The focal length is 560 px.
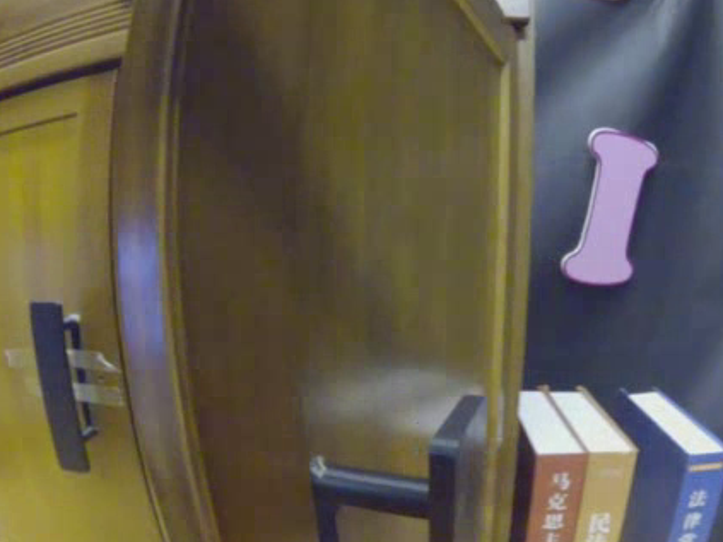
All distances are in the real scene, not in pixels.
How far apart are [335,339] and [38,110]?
0.37m

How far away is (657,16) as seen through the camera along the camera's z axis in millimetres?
828

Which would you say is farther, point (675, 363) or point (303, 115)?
point (675, 363)

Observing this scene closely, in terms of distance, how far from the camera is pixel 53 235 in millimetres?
370

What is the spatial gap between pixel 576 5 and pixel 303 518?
39.66 inches

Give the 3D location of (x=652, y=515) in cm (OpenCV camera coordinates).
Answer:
(24.3, 22.8, 36.7)

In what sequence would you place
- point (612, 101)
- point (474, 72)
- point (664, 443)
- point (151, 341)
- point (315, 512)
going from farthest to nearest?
point (612, 101) → point (664, 443) → point (474, 72) → point (315, 512) → point (151, 341)

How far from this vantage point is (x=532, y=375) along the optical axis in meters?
0.87

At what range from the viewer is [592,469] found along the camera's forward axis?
0.35 metres

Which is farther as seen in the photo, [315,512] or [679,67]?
[679,67]

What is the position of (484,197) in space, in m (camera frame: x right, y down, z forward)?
(0.067, -0.048, 0.297)

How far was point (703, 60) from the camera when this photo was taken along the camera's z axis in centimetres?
83.9

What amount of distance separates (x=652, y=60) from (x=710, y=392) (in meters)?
0.72

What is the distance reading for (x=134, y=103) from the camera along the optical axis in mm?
92

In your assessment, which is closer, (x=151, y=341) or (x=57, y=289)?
(x=151, y=341)

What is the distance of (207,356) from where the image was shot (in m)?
0.10

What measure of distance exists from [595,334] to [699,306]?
0.723 feet

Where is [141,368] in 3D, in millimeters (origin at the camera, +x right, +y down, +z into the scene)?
(-42, 19, 96)

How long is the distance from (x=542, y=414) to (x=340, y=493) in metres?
0.36

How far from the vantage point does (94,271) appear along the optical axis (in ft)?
1.21

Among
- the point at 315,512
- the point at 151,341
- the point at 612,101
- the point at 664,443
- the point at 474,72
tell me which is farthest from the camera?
the point at 612,101

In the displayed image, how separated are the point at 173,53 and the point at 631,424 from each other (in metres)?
0.49

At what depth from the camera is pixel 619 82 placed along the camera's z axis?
833 millimetres
